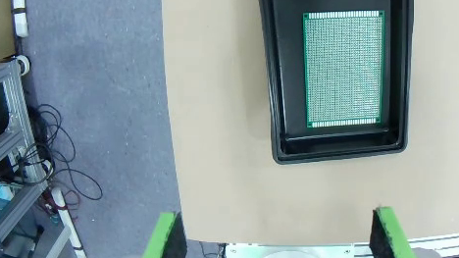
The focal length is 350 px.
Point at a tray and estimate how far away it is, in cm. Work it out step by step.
Pixel: (270, 66)
Edges: (267, 66), (410, 52)
Apparent size = sqrt((410 - 267)**2 + (66 - 52)**2) = 144 px
Physical size ~ 13.4 cm
Distance from the camera = focal length * physical size / apparent size = 350 * 13.4 / 144 = 32.6 cm
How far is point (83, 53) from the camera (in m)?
1.25
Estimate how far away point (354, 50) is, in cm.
34.1
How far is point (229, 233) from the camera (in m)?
0.43
